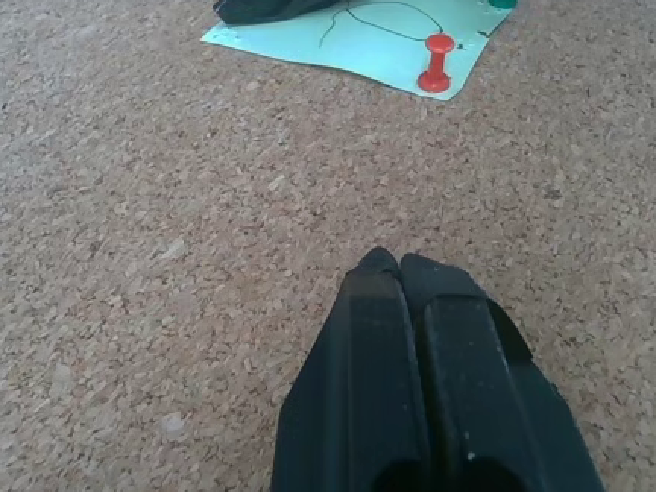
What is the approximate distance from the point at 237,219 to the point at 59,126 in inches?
2.35

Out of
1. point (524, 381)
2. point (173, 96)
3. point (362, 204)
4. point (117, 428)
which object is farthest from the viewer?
point (173, 96)

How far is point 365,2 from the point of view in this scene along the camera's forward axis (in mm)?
165

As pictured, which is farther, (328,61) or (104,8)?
(104,8)

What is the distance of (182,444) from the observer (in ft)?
0.31

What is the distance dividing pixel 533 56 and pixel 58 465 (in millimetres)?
133

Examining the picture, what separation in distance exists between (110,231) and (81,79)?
59 mm

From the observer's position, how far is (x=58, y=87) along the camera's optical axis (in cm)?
15.9

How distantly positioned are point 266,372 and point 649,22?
130 millimetres

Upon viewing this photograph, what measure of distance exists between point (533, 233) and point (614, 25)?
7.4 centimetres

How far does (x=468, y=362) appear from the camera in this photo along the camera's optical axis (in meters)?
0.07

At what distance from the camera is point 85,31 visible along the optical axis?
0.18 m

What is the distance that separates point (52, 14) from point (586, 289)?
0.17 meters

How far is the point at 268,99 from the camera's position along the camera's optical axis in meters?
0.14

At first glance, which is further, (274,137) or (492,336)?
(274,137)

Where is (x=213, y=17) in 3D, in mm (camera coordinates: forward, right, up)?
(172, -33, 67)

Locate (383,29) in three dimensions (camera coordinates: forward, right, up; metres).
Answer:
(0.154, 0.015, 0.057)

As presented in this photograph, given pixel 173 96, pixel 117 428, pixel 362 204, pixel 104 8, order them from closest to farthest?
pixel 117 428, pixel 362 204, pixel 173 96, pixel 104 8

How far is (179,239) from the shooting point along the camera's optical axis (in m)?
0.12

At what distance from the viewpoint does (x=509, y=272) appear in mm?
107

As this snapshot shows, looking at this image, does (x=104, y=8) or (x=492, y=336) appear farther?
(x=104, y=8)

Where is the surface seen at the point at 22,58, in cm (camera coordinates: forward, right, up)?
(17.0, -8.7, 5.4)

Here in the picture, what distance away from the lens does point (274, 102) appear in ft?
0.47
